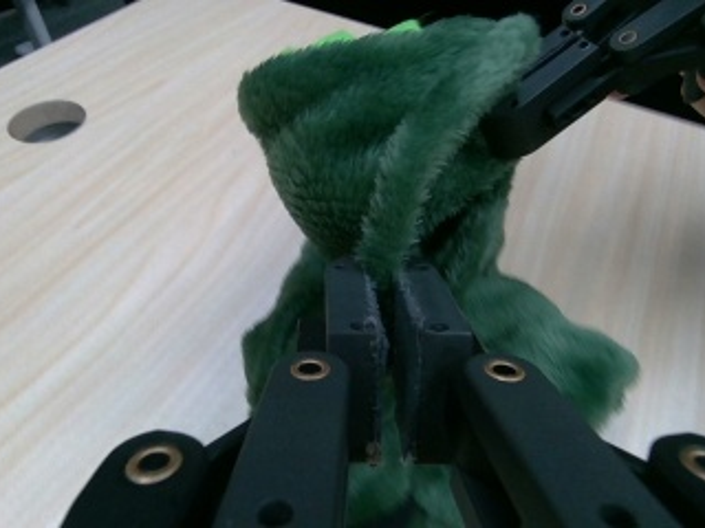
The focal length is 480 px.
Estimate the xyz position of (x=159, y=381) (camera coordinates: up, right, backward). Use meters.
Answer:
(-0.052, -0.086, -0.209)

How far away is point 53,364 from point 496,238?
0.197 m

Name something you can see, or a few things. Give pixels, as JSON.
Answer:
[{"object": "toy", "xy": [386, 141]}]

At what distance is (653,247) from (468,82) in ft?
0.797

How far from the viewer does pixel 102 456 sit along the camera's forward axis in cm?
18.7

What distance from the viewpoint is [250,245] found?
0.861 ft

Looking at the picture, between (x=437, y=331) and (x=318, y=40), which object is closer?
(x=437, y=331)

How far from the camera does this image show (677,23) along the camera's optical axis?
142 mm

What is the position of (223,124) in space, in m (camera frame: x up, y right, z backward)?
(0.097, -0.090, -0.328)

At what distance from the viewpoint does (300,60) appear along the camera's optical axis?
116 mm

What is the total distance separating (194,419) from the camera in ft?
0.655

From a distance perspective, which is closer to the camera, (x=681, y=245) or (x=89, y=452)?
(x=89, y=452)

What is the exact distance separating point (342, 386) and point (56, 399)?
18.7 centimetres

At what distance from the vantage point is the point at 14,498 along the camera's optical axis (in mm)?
175

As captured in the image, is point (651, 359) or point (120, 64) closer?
point (651, 359)

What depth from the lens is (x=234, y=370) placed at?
21.5cm

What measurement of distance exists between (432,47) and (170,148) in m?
0.248

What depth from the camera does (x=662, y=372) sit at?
0.232 m
